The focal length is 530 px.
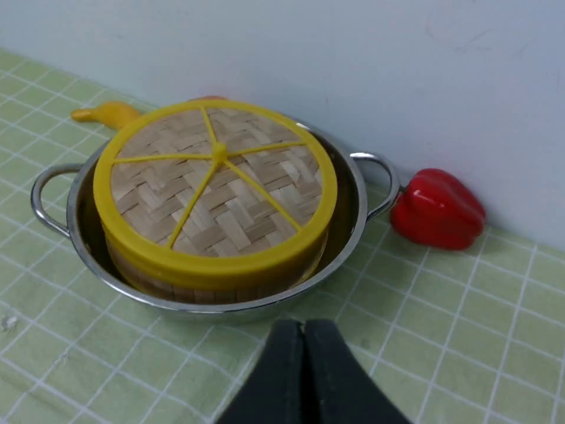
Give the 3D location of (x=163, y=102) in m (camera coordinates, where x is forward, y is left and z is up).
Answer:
(0.698, 0.154, 0.143)

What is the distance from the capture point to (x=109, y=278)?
1.430 ft

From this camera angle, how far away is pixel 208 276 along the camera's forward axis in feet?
1.417

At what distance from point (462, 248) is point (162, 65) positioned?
0.409 meters

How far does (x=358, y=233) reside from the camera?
474 millimetres

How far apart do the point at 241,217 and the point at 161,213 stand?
68 millimetres

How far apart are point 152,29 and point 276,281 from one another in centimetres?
35.0

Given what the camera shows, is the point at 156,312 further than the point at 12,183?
No

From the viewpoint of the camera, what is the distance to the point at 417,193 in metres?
0.521

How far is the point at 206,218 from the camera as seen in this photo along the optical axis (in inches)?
17.94

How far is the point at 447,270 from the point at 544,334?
0.104m

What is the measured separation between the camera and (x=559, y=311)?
49.9 centimetres

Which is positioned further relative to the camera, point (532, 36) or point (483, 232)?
point (483, 232)

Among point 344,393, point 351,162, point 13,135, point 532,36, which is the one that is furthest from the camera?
point 13,135

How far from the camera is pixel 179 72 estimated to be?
651mm

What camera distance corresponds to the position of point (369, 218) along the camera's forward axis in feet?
1.633

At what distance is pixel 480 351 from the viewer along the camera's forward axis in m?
0.467

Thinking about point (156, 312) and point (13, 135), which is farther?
point (13, 135)

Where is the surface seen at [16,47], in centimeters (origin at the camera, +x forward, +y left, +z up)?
(76.0, 37.4, 23.1)

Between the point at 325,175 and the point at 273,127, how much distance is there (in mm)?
77

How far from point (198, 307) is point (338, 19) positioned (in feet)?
0.969

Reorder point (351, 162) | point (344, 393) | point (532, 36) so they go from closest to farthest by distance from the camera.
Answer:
point (344, 393) < point (532, 36) < point (351, 162)

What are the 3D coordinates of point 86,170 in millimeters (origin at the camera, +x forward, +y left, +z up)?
(536, 195, 41)
